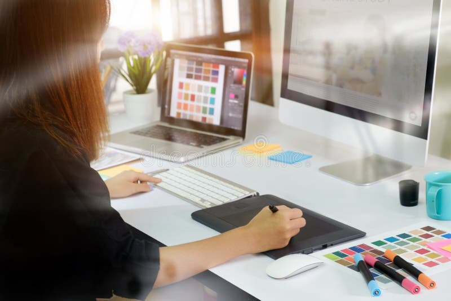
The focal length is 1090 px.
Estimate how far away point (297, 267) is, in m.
2.210
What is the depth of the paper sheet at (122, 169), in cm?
280.5
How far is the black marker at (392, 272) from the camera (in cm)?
217.0
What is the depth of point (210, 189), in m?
2.631
